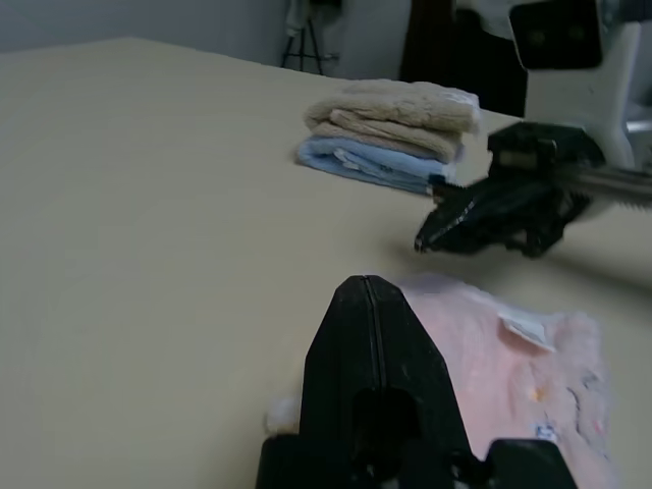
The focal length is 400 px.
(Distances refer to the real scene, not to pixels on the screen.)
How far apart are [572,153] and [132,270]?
29.2 cm

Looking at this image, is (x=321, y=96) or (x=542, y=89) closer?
(x=542, y=89)

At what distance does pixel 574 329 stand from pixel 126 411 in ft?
0.784

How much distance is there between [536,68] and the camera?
22.4 cm

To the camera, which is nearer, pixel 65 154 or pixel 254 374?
pixel 254 374

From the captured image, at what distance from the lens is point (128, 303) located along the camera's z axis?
0.870 feet

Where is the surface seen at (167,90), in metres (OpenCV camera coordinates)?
(-0.262, -0.266, 0.654)

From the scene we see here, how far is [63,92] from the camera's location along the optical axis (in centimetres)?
60.7

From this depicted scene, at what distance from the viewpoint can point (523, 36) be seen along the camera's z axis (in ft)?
0.700

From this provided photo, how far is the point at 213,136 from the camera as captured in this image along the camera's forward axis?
0.511m

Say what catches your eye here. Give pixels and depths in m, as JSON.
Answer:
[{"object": "towel", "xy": [531, 357], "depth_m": 0.202}]

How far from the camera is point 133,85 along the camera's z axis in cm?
66.4

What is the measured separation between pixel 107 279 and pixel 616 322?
36.8 cm

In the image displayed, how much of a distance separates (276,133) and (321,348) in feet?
1.586

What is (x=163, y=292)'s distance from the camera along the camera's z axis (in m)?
0.276

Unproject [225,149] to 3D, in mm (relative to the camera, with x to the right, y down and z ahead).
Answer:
(-121, -123, 479)

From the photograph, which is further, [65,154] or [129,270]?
[65,154]

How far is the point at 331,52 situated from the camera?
2.598m
